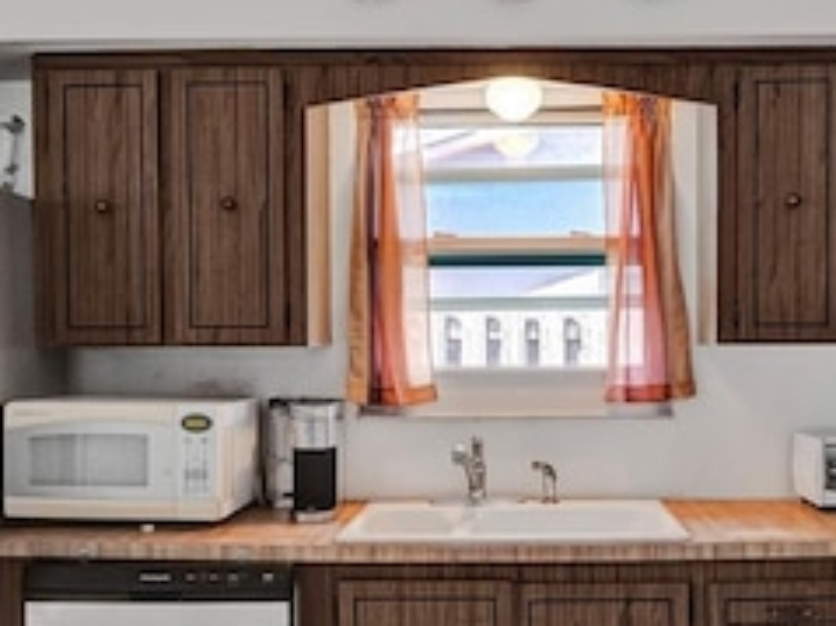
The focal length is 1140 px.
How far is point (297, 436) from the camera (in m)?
3.070
